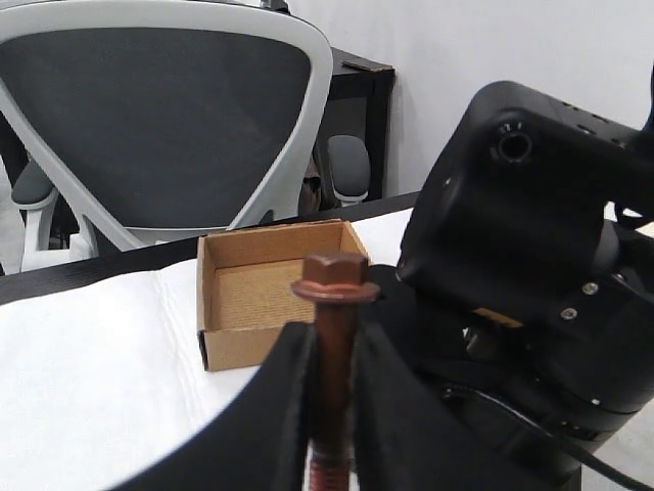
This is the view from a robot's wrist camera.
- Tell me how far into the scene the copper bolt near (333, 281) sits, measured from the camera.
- 11.1cm
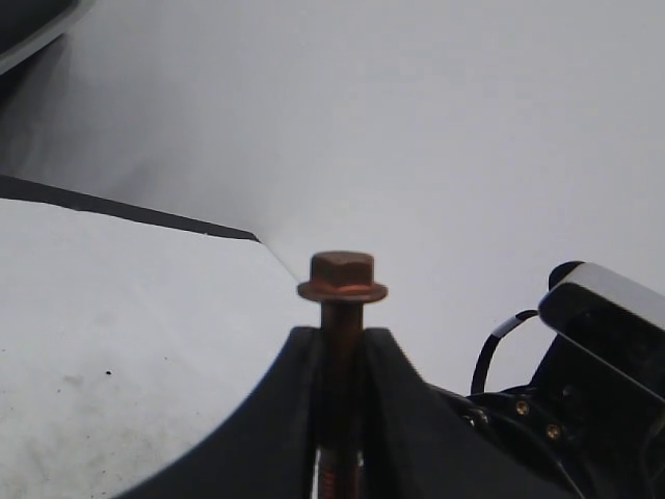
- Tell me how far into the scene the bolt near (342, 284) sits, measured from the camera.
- 10.9cm
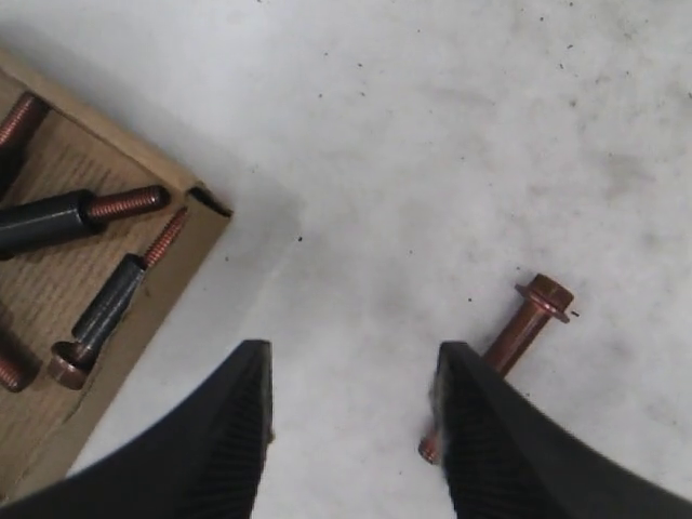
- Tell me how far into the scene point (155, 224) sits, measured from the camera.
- 21.0cm
